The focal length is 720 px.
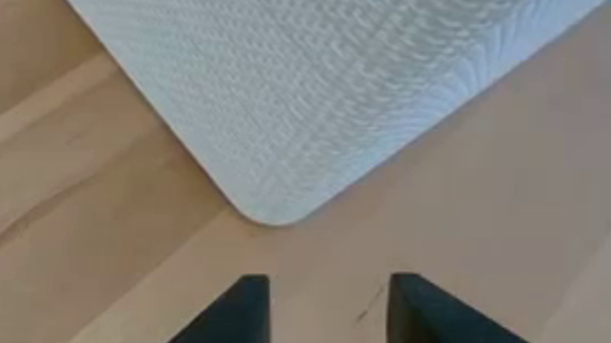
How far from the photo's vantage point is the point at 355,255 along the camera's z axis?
324 mm

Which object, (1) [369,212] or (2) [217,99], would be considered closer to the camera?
(2) [217,99]

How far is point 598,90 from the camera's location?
0.429 metres

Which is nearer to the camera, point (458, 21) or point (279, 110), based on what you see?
point (458, 21)

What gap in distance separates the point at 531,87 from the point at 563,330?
0.139 m

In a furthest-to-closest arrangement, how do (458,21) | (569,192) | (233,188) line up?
(569,192), (233,188), (458,21)

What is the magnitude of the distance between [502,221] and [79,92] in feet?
0.689

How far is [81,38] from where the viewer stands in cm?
32.6

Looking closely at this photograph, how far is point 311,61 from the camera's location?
0.217m

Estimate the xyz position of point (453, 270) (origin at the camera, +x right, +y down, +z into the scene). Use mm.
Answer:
(67, 46, 337)

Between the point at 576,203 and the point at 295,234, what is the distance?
158mm

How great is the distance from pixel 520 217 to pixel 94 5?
225 mm

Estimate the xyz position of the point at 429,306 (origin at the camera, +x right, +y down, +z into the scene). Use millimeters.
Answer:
(15, 17, 92)

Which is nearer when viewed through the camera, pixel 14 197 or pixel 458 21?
pixel 458 21

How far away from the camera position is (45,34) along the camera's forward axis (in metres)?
0.321

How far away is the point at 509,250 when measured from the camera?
35.4 cm

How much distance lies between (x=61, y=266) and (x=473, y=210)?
0.196 metres

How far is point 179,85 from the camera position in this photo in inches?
11.02

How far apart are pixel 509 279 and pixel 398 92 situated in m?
0.171

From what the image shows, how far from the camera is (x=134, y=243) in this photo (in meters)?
0.290

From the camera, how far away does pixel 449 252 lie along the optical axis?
0.341m

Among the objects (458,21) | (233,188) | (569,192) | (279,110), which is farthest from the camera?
(569,192)

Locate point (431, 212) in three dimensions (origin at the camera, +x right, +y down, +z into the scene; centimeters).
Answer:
(5.9, 2.0, 34.9)
